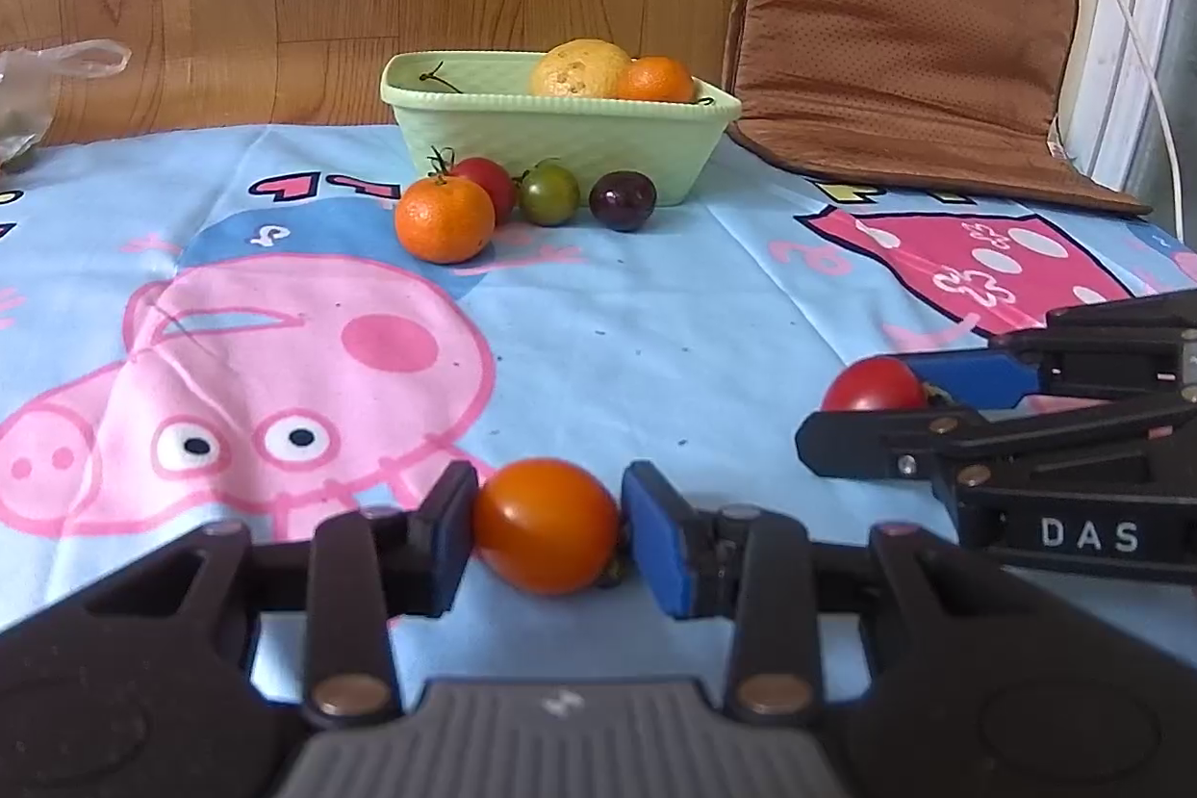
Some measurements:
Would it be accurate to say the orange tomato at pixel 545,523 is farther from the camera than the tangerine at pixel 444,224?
no
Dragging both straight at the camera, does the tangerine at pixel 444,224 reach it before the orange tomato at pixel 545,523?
no
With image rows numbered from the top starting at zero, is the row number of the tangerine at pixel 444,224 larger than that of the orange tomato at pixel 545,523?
no
